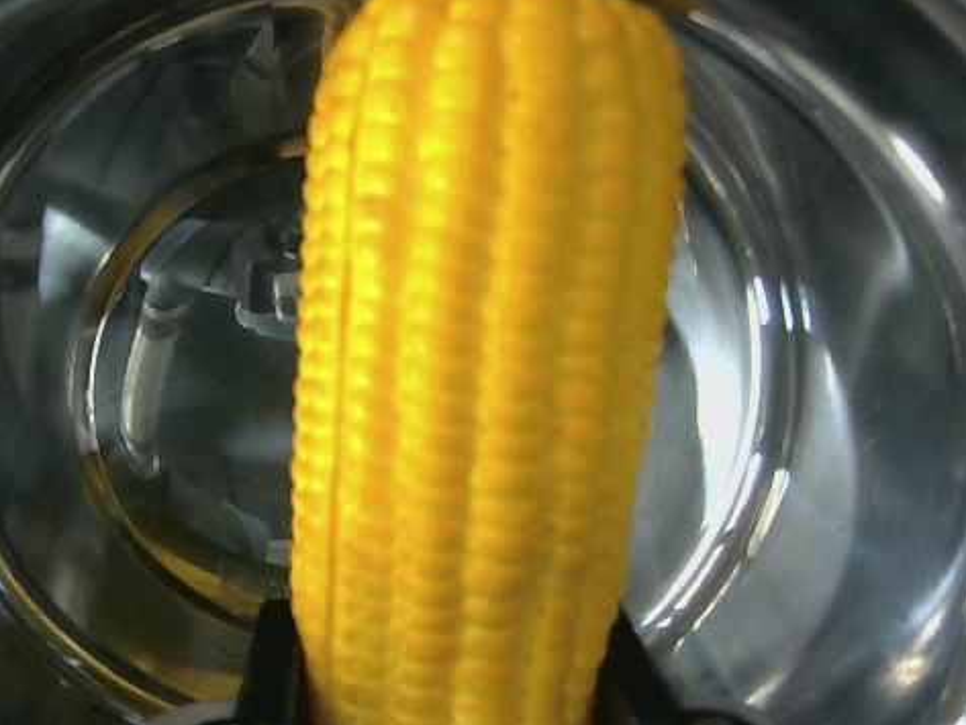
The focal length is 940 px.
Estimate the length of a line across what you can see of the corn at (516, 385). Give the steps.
Physical size ~ 4.6 cm
Opposite edges: (298, 376), (651, 392)
Apparent size = sqrt((651 - 298)**2 + (392 - 376)**2) = 353 px
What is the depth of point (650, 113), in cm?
11.3
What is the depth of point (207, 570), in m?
0.235
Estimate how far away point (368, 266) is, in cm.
11.5
